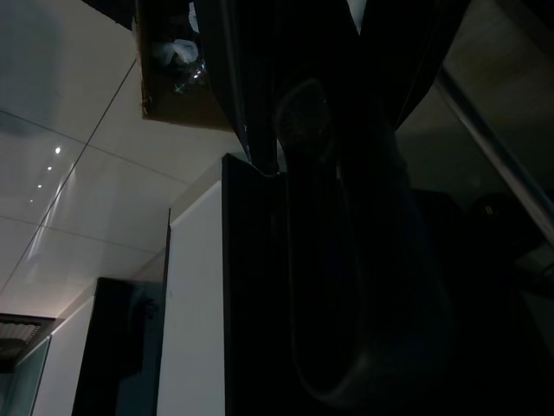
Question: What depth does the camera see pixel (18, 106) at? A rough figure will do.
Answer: 90 cm.

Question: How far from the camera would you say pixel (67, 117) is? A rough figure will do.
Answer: 94 cm.

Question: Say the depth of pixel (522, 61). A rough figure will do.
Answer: 95 cm.

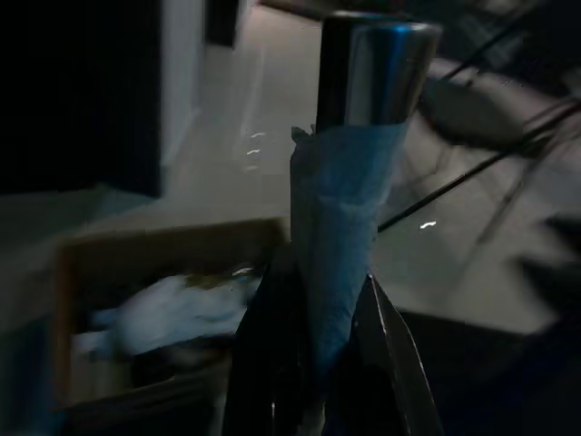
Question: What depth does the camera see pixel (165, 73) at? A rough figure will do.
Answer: 83 cm.

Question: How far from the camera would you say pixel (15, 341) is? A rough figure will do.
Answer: 73 cm.

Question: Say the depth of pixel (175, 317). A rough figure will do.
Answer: 65 cm.

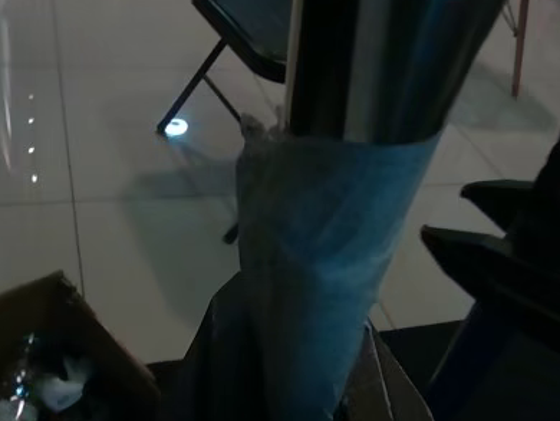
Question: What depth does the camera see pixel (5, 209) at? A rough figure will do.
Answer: 112 cm.

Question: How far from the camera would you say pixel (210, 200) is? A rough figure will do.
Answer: 127 cm.

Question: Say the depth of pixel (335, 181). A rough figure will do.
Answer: 9 cm.

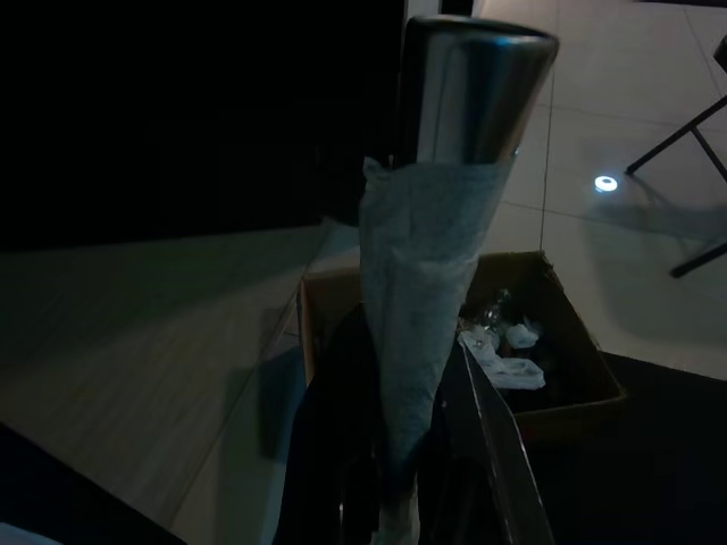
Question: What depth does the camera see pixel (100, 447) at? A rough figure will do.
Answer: 81 cm.

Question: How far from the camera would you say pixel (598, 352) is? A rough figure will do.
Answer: 72 cm.

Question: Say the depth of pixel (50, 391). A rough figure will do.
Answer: 87 cm.

